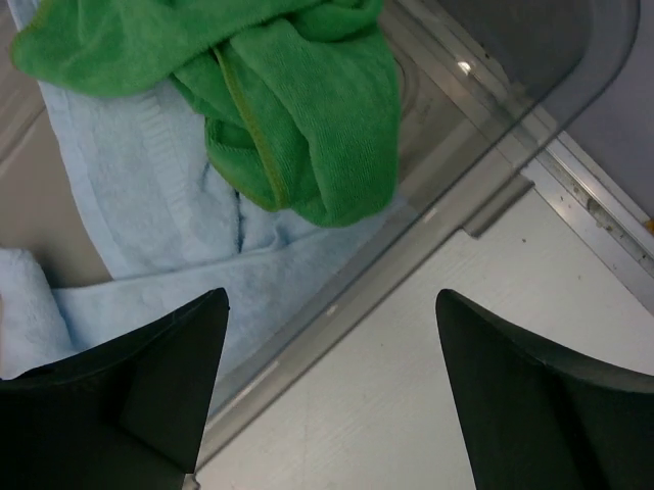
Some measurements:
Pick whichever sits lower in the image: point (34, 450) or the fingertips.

Point (34, 450)

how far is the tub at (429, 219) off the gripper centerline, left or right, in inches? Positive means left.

-2.5

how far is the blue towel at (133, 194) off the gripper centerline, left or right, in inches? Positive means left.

5.4

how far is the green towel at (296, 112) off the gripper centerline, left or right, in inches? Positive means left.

0.7

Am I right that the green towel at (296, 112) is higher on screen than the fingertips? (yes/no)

Yes

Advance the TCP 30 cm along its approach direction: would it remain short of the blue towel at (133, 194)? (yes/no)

No

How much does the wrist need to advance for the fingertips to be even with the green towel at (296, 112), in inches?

3.4

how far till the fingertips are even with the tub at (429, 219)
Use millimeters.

106

